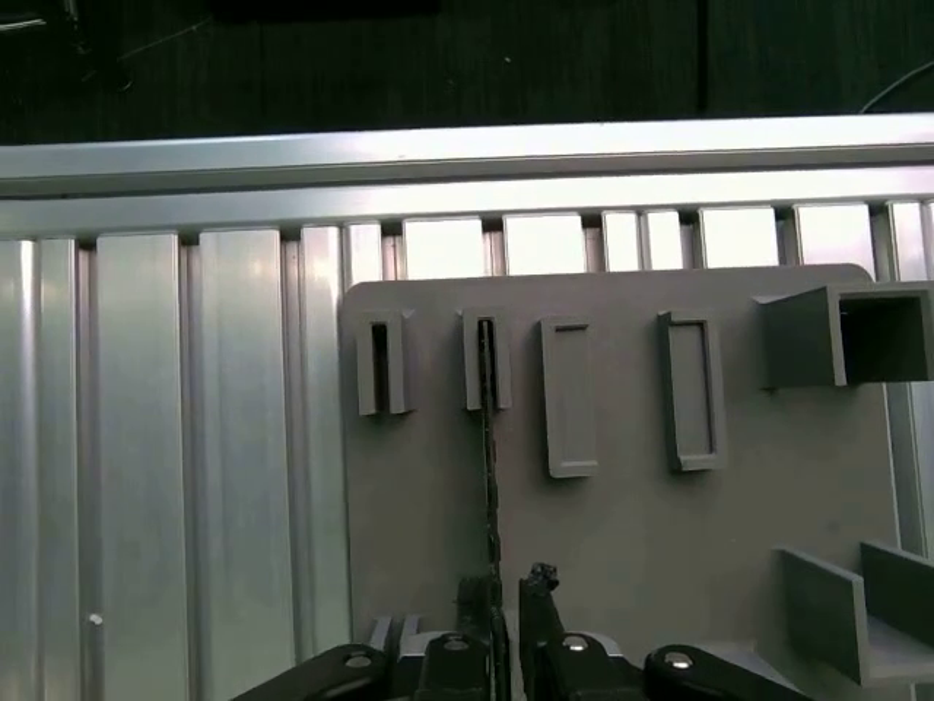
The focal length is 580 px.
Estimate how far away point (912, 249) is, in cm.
23.3
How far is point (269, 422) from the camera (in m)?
0.220
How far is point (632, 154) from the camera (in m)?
0.232
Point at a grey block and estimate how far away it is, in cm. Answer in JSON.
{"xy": [689, 336], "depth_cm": 21.2}
